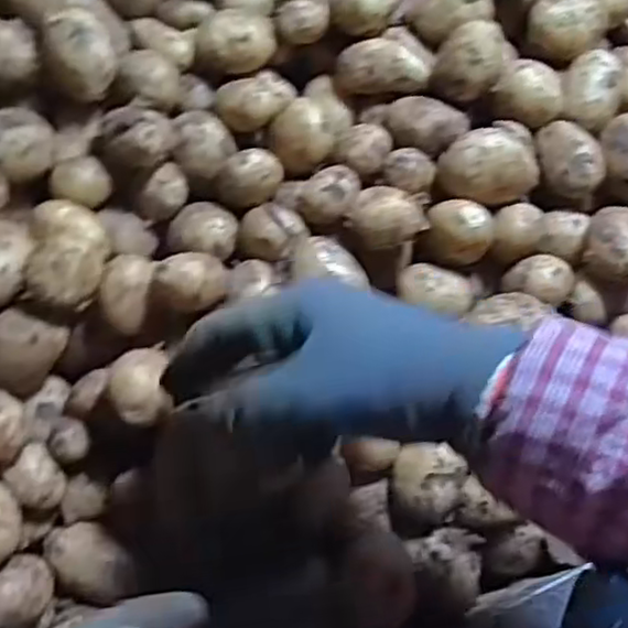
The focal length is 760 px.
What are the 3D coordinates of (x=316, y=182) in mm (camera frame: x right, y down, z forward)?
(2, -83, 477)

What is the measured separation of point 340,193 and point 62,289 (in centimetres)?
17.6

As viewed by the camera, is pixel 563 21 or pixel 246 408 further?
pixel 563 21

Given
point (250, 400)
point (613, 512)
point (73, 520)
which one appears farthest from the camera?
point (73, 520)

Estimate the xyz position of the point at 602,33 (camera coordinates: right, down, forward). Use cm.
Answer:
(19.2, -18.7, 50.6)

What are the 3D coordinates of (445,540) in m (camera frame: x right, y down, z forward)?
(0.076, 0.130, 0.441)

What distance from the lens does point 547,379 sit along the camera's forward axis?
291mm

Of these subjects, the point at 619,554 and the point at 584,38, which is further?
the point at 584,38

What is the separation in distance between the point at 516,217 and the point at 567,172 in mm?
45

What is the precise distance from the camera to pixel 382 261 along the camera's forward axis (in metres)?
0.490

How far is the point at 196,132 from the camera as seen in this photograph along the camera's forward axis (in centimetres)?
48.9

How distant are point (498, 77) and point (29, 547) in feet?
1.327

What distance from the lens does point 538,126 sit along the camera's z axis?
0.490 metres

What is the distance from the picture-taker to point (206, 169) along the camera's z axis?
0.497 meters

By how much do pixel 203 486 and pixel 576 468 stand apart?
0.675 feet

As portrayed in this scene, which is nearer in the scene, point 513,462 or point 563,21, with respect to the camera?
point 513,462

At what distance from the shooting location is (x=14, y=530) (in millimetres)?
421

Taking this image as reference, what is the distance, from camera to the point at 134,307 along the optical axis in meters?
0.452

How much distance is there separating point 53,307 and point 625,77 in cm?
39.4

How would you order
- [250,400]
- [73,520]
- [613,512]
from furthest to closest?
[73,520], [250,400], [613,512]

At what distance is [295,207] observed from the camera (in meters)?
0.493

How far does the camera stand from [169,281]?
0.442m

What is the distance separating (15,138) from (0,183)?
3.2 centimetres
